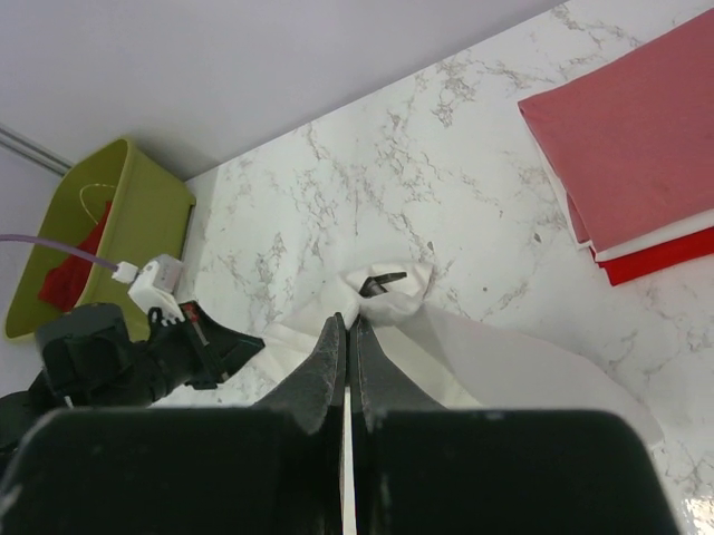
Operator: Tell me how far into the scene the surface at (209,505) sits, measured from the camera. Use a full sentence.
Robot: The surface at (209,505) has a depth from the camera of 1.2 inches.
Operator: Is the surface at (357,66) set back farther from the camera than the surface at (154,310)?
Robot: yes
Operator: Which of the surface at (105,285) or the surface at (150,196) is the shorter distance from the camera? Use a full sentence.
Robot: The nearer to the camera, of the surface at (105,285) and the surface at (150,196), is the surface at (105,285).
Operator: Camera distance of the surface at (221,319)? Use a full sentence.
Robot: The camera is separated from the surface at (221,319) by 28.3 inches.
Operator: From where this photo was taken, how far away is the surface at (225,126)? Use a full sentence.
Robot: From the lens, the surface at (225,126) is about 32.2 inches away.
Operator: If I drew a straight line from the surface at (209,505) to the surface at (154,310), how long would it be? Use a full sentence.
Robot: From the surface at (209,505) to the surface at (154,310) it is 19.0 inches.
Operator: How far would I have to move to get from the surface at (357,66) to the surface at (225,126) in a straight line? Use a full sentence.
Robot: Measured in 3D, the distance from the surface at (357,66) to the surface at (225,126) is 11.1 inches.
